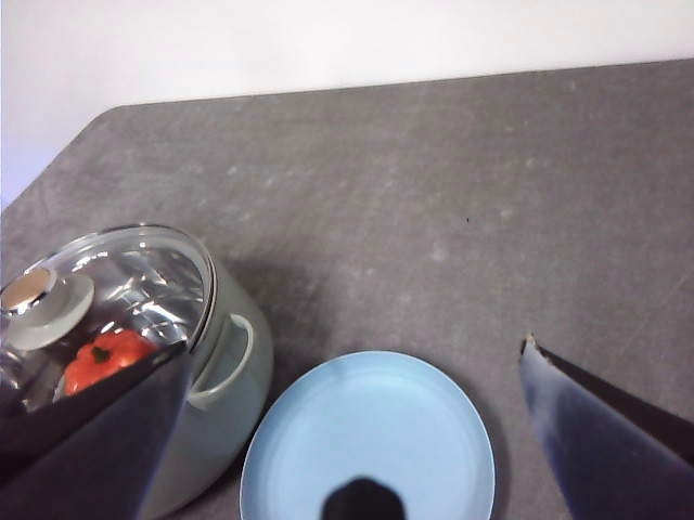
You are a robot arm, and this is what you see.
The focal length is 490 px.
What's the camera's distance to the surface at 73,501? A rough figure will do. 0.08 metres
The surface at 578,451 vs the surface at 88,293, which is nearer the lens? the surface at 578,451
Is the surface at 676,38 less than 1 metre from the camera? yes
